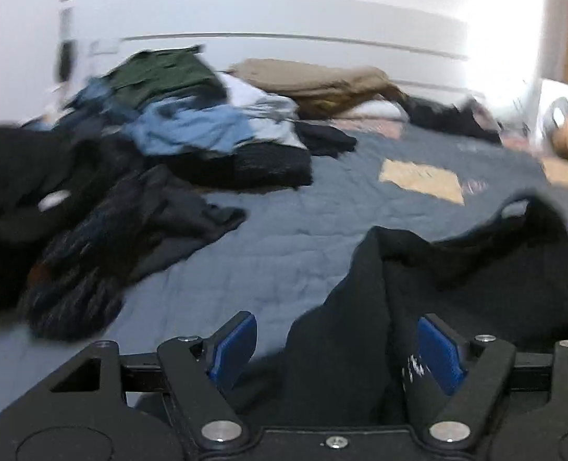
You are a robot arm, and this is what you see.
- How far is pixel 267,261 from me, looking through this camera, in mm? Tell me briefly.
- From where the picture was taken, pixel 267,261 is about 504 mm away.
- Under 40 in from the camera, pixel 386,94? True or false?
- False
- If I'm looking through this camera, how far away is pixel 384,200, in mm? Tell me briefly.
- From the lens, pixel 384,200 is about 723 mm away.
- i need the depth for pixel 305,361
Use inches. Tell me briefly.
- The depth of pixel 305,361 is 11.3 in.
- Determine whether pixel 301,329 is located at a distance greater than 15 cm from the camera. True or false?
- True
